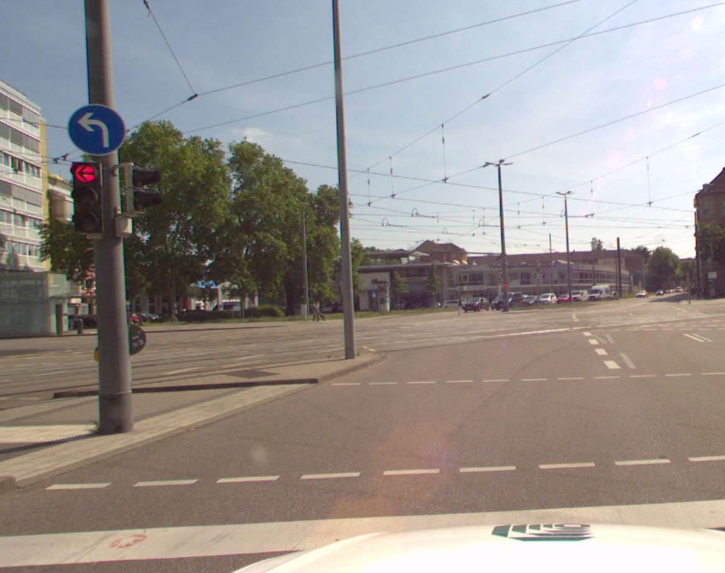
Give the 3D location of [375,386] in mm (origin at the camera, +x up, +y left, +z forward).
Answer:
(-1743, -324, 10952)

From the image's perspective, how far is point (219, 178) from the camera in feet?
205

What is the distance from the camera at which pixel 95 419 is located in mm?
9536

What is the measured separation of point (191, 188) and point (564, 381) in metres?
58.0

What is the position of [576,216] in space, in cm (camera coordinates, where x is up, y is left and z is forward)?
(360, -1103, 2948)

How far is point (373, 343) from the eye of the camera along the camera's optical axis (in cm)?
2232

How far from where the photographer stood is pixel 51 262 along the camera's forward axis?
64.4 meters

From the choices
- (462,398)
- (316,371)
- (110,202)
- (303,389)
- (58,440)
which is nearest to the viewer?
(58,440)

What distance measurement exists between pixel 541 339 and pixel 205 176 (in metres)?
49.7

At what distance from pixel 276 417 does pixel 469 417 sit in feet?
8.43

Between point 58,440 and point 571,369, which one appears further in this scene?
point 571,369

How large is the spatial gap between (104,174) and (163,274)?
1184 cm

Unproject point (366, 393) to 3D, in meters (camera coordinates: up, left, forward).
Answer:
(-1.73, -0.17, 10.24)

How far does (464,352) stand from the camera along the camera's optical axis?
16805 mm

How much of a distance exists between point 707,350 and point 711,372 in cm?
438

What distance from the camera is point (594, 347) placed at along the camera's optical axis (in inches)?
645

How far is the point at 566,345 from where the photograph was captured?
17327 mm

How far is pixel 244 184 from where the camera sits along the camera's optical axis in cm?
7300

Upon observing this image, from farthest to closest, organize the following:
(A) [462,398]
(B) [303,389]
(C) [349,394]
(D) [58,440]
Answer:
(B) [303,389] > (C) [349,394] > (A) [462,398] > (D) [58,440]

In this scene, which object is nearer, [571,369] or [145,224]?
[571,369]

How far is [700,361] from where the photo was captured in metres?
12.0

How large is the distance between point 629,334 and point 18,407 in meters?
16.9

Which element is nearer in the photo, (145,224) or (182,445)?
(182,445)
